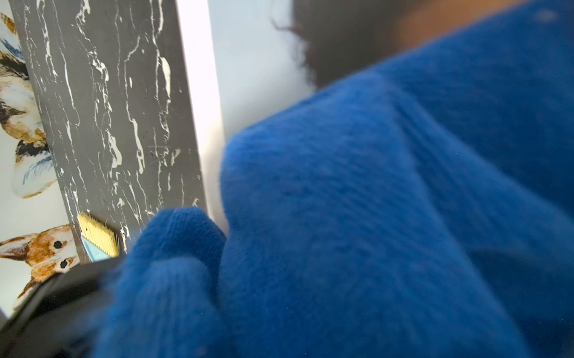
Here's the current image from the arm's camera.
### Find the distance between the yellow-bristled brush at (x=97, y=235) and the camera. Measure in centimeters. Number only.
27.2

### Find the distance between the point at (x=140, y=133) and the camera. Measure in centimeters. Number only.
17.5

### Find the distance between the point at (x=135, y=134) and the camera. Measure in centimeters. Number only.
17.9

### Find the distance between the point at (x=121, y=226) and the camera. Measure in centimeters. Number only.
24.2

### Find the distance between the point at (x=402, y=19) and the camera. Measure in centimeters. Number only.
7.2

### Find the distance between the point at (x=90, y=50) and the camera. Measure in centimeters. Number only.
18.3

